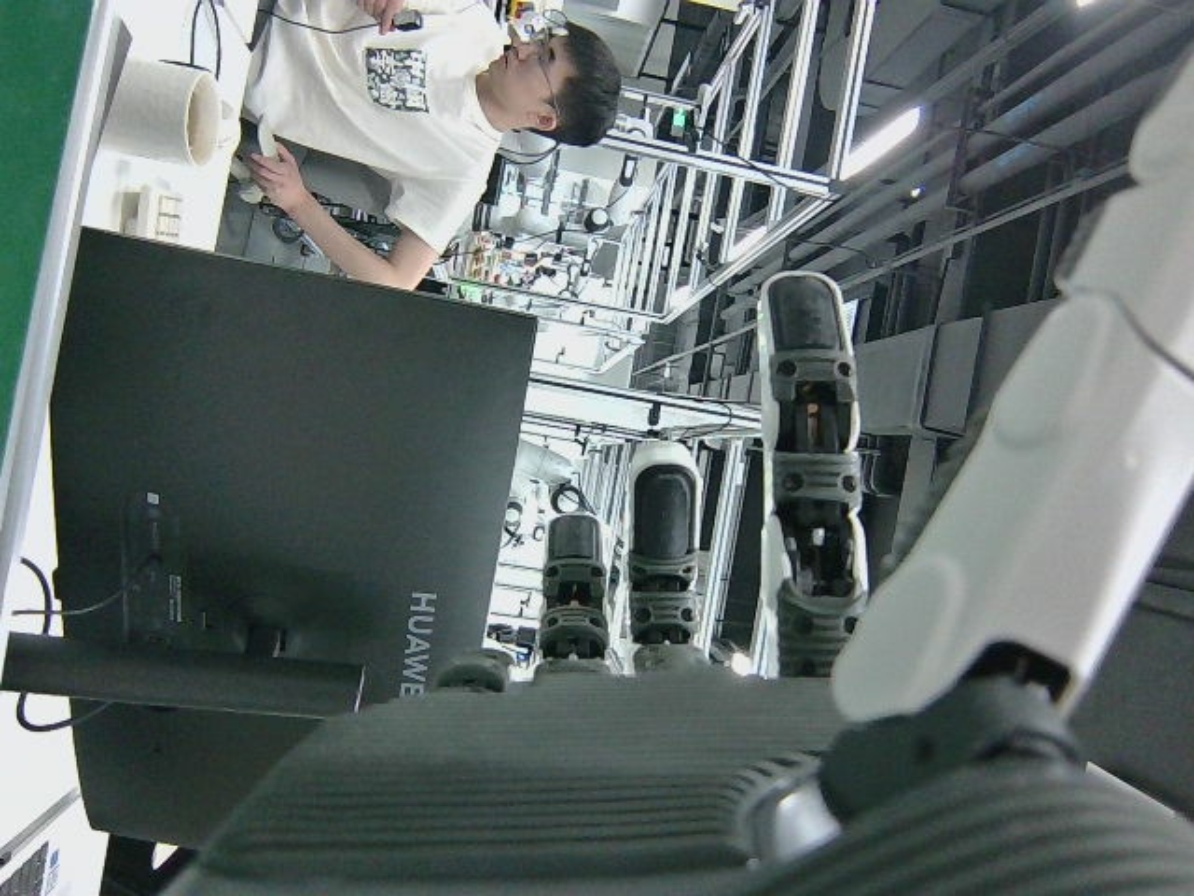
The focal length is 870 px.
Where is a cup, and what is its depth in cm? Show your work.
Location: (168, 116)
Opposite edges: (163, 160), (186, 66)
Apparent span = √((186 − 163)² + (160 − 66)²) = 97 px
Actual span ≈ 8.5 cm
Depth = focal length × actual span / apparent span = 870 × 8.5 / 97 = 76.2 cm
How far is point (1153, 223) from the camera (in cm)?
7.7
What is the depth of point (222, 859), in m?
0.09
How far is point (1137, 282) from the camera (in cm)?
7.6
